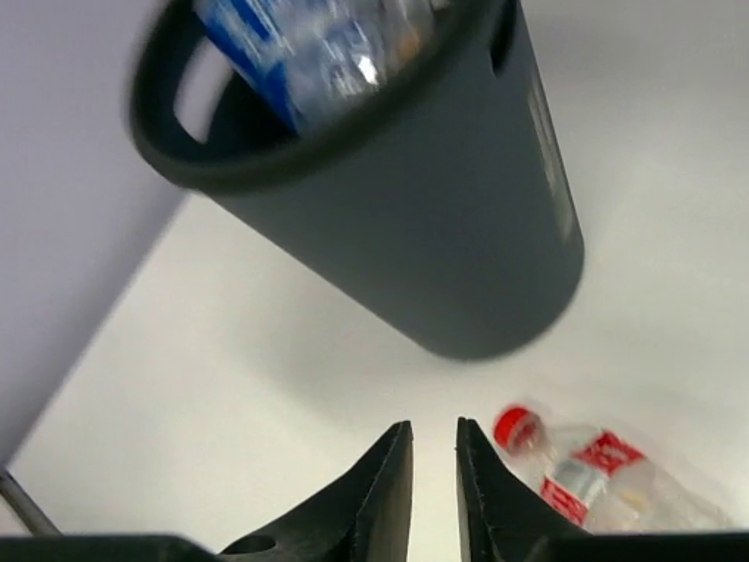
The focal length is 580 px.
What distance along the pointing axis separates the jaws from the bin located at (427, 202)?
About 13.5 cm.
